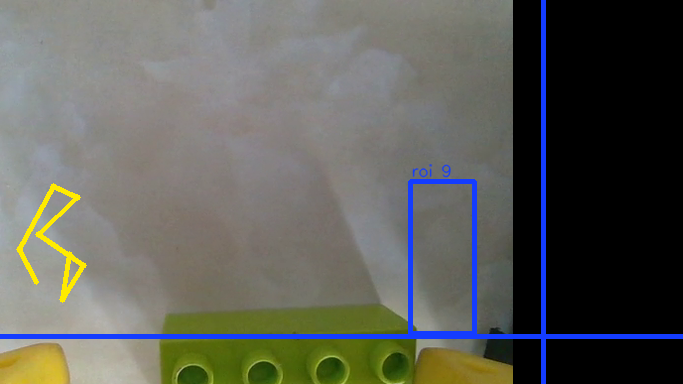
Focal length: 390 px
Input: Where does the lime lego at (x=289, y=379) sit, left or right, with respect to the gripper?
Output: For the lime lego at (x=289, y=379), it's right.
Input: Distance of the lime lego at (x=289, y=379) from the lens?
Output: Roughly 3.7 in from the viewpoint.
